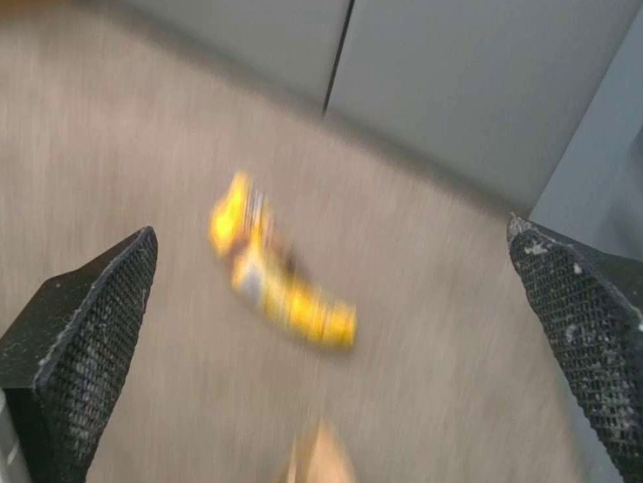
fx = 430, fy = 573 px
Could you estimate how far point x=424, y=160 is from the camera? No need to be exact. 764 mm
how far apart point x=178, y=162 and point x=228, y=295
No need to be exact. 200 mm
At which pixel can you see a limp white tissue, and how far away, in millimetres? This photo doesn't show any limp white tissue.
Find how much deeper the yellow wrapper at x=278, y=281 is than point x=179, y=427 in this image. No need to be exact. 113 mm
